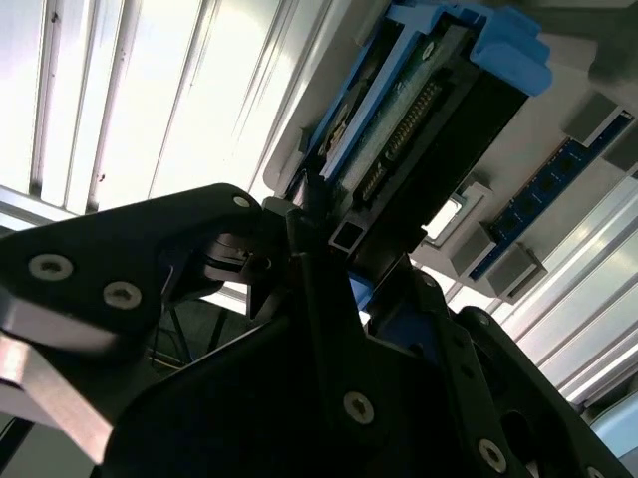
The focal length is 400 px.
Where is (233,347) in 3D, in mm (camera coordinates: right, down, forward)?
(-16, 21, 74)

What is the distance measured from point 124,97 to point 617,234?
1.170 ft

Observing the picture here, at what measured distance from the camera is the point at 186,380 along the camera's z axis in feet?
0.211

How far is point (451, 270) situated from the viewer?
0.974 ft

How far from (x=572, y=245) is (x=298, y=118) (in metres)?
0.224

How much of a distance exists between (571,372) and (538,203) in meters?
0.214

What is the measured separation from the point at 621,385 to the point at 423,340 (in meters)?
0.390

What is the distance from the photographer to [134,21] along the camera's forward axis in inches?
8.87

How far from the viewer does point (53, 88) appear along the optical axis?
0.247 meters

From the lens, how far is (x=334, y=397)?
6.4cm

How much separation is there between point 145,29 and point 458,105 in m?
0.208

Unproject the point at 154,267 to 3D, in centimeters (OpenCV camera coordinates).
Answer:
(-3.1, 0.6, 7.5)

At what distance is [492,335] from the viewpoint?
0.110m

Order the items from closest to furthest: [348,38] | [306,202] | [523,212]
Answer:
[306,202] < [348,38] < [523,212]

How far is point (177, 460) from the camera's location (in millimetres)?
54

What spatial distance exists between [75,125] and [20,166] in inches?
2.22

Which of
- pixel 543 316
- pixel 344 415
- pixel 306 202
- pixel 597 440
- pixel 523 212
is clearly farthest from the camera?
pixel 543 316

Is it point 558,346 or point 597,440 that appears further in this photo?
point 558,346

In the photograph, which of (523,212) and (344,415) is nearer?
(344,415)

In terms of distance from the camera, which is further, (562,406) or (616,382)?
(616,382)

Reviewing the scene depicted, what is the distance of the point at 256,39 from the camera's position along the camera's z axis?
0.749 feet

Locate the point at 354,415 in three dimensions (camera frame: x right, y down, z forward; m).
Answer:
(0.006, 0.028, 0.062)

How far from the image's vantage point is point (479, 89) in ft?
0.303
